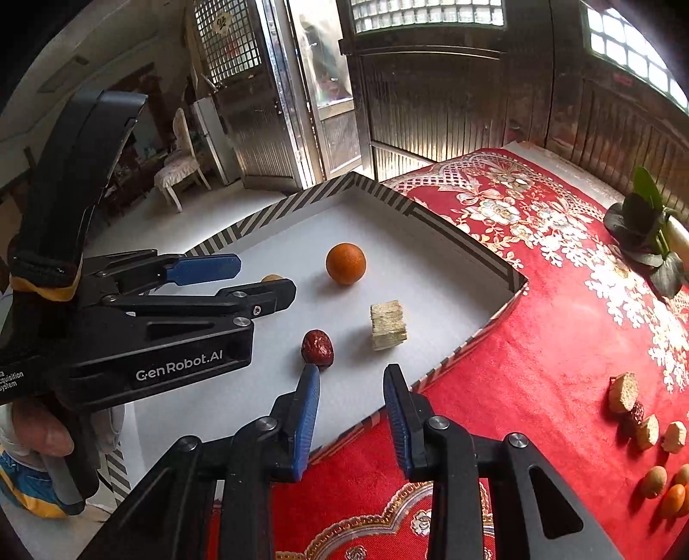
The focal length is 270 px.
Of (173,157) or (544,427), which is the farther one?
(173,157)

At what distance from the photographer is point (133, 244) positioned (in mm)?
2037

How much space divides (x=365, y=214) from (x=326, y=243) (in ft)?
0.191

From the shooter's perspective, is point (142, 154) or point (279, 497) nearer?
point (279, 497)

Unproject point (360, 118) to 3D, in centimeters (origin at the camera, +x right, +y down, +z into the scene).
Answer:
(6.3, -83.0, 96.1)

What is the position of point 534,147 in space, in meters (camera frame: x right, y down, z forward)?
(0.421, -0.358, 0.404)

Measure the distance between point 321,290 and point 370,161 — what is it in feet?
3.697

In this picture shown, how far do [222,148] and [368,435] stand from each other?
2.691 metres

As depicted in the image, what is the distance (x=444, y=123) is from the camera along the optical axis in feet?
2.153

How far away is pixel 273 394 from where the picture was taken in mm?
171

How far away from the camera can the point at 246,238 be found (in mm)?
264

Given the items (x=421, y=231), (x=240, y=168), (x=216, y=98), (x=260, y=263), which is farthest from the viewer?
(x=240, y=168)

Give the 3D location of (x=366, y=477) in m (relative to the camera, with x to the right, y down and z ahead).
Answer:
(0.012, 0.100, 0.132)

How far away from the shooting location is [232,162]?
210.5cm

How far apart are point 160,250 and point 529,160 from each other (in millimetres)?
2399

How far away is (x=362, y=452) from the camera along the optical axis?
0.142 metres

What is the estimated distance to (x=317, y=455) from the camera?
11.8 centimetres

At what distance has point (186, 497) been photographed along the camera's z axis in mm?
45

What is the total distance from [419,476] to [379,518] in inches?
3.45

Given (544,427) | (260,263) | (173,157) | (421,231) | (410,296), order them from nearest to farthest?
(544,427), (410,296), (421,231), (260,263), (173,157)

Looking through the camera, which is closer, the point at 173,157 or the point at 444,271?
the point at 444,271

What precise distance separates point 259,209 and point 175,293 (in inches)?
73.27

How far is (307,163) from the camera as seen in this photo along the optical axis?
1.775m
